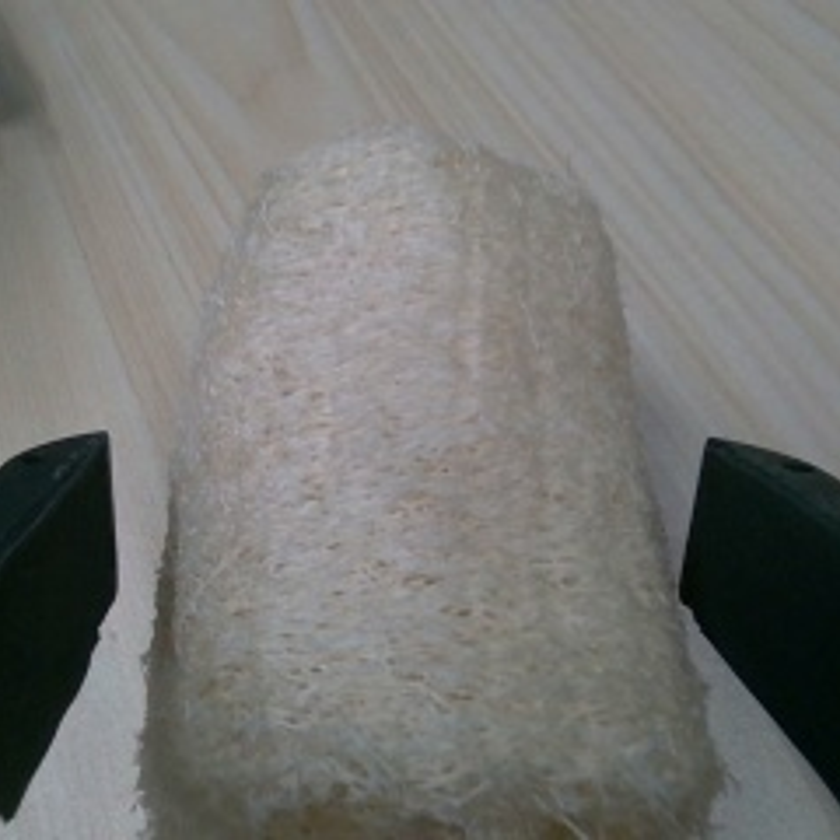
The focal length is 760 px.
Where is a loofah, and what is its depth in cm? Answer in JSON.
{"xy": [425, 491], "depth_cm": 7.5}
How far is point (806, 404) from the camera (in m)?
0.138
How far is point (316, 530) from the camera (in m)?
0.075
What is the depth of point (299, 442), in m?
0.081
